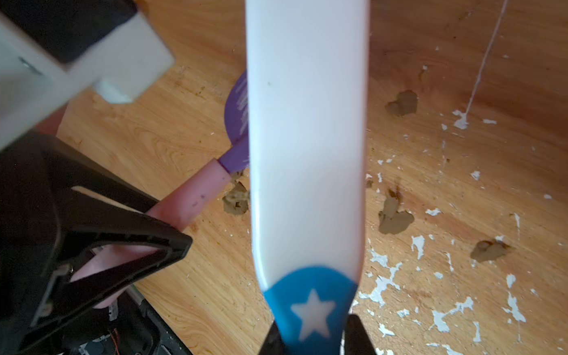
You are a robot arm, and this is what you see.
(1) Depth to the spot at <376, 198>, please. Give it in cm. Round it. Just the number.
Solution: 25
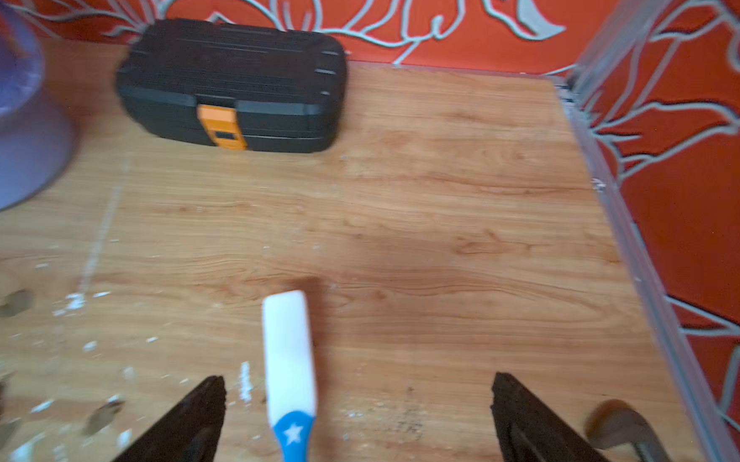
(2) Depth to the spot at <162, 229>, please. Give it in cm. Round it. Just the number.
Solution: 29
